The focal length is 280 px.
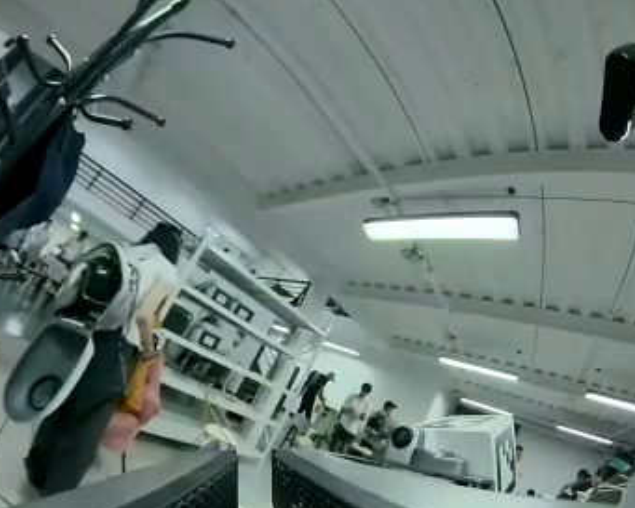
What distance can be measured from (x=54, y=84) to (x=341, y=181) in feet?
7.892

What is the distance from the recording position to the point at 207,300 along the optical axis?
231.4 centimetres

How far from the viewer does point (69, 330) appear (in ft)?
2.687

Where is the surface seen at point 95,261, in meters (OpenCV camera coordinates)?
(-0.969, -0.005, 1.013)

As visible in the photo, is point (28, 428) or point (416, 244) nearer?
point (28, 428)

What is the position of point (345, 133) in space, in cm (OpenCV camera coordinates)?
(22.6, -90.9, 213.9)

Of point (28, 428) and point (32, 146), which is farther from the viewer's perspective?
point (28, 428)

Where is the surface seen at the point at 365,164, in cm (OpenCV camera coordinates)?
(39.1, -70.9, 229.0)

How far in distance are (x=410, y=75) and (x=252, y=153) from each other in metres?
1.662

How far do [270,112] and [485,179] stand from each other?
1.632m

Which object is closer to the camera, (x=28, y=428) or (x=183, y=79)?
(x=28, y=428)

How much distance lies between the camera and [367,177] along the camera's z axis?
2.427 meters

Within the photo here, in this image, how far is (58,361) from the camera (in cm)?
77.4

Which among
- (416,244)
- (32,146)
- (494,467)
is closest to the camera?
(494,467)

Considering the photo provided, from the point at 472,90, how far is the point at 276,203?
83.47 inches

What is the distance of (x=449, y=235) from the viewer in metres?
2.041

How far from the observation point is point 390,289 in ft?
13.297

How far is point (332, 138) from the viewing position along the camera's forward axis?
7.455 ft

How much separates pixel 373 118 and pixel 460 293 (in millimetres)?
2337

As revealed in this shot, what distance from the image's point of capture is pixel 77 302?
948mm

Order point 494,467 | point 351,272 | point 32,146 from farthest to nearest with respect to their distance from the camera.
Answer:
point 351,272, point 32,146, point 494,467

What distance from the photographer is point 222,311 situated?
2.449 meters

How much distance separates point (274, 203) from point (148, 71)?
1832 mm
